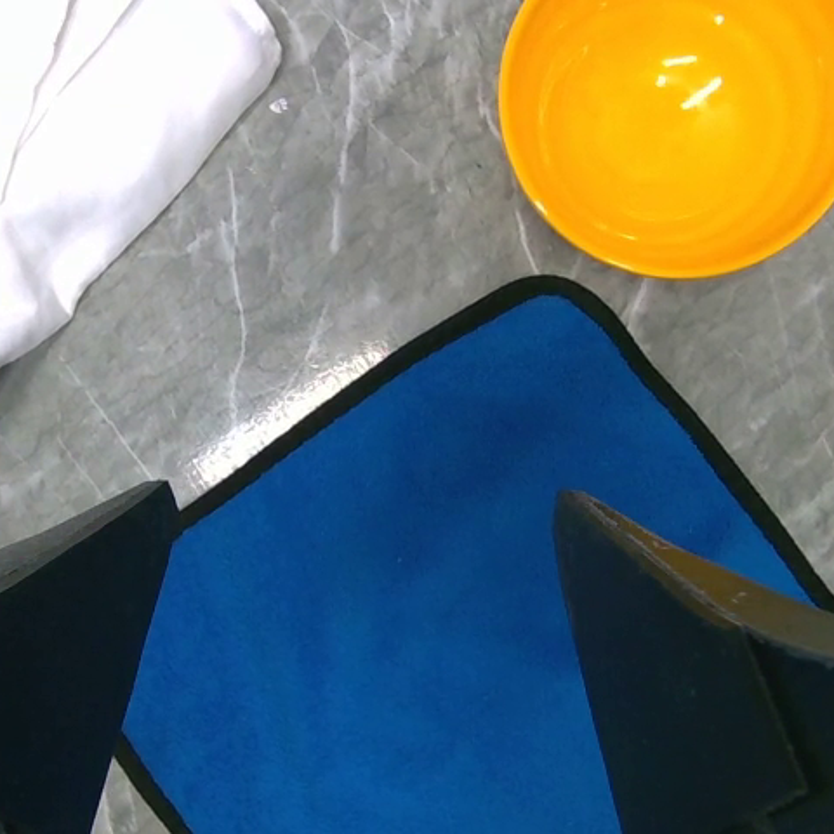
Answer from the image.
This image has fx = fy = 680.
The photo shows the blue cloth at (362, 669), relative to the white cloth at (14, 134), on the right.
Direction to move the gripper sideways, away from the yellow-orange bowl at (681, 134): left.
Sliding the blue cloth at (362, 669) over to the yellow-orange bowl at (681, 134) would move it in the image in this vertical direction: up.
